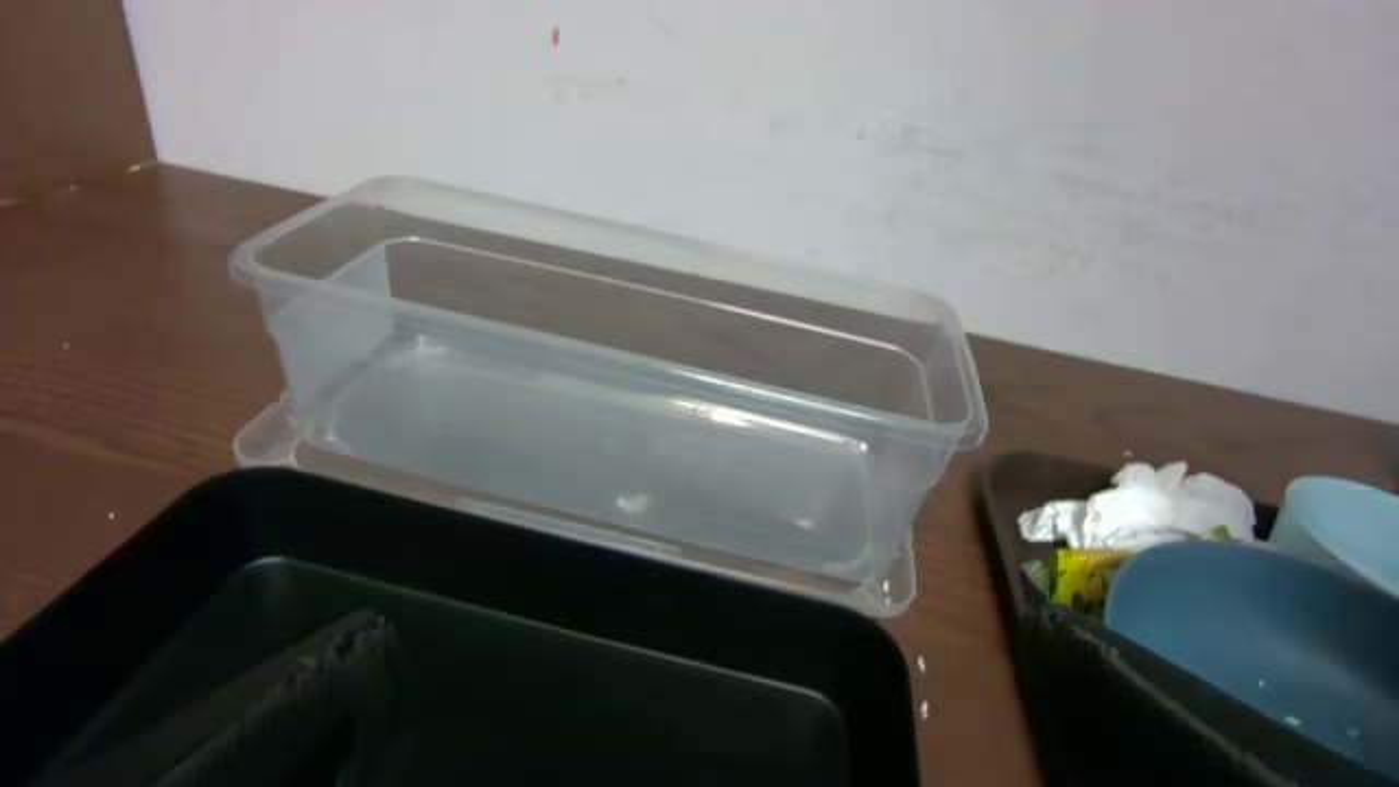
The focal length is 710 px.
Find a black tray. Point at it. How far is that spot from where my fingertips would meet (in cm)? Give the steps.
Where the fingertips would meet: pixel (697, 646), depth: about 9.5 cm
Black tray: pixel (600, 667), depth: about 27.5 cm
Forward = object depth - fingertip depth = 27.5 - 9.5 = 18.0 cm
Right of the fingertips: about -4.0 cm
Down from the fingertips: about 7.2 cm
Distance = sqrt(forward^2 + right^2 + down^2) = sqrt(18.0^2 + (-4.0)^2 + 7.2^2) = 19.8 cm
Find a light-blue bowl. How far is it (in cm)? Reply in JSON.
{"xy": [1247, 613], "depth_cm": 32.3}
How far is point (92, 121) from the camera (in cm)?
56.5
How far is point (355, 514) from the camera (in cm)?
27.8
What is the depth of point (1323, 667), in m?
0.32
